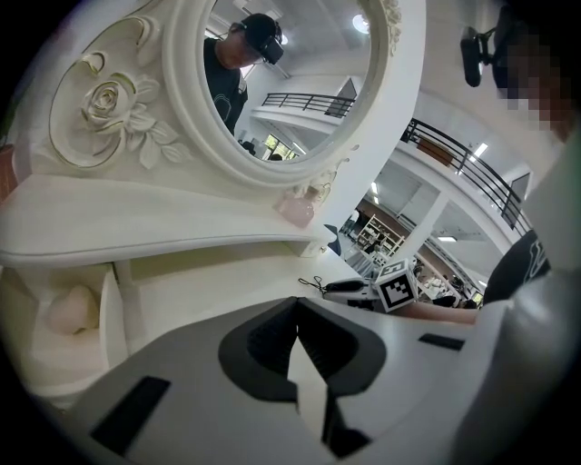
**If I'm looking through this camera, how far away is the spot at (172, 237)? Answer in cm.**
Around 11.2 centimeters.

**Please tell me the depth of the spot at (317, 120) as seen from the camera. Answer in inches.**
Around 128.8 inches.

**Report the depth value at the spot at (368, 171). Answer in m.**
Around 0.712 meters.

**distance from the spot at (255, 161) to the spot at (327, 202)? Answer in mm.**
Around 398 millimeters.

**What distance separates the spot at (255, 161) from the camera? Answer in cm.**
Around 22.9 centimeters.

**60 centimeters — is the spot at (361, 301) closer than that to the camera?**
Yes.

